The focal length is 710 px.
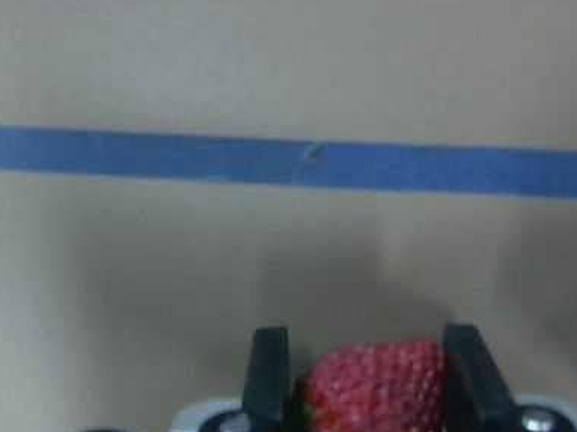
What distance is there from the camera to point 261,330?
0.157 meters

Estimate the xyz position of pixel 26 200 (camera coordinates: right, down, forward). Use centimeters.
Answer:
(-5.8, -0.3, 15.8)

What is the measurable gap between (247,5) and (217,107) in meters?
0.021

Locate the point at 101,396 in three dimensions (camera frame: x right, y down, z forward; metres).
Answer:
(-0.044, 0.043, 0.169)

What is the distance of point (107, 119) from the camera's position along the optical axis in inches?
5.92

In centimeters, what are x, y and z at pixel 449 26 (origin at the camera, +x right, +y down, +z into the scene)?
(3.1, -3.7, 13.5)

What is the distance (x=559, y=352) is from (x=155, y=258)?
0.296 ft

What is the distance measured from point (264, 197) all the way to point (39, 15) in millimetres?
59

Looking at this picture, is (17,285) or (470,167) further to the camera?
(17,285)

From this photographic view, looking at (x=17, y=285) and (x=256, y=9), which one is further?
(x=17, y=285)

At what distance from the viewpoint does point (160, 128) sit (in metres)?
0.149

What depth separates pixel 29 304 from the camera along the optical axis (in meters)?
0.165

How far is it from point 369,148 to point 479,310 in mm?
42

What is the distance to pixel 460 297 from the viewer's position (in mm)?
149

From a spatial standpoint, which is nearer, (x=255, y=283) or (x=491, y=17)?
(x=491, y=17)

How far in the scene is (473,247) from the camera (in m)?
0.146

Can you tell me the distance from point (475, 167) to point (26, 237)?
0.327 feet

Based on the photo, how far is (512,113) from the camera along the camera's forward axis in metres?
0.138

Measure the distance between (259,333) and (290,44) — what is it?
0.203 ft

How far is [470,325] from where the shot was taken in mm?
150

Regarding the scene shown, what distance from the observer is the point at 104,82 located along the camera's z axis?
0.148 m
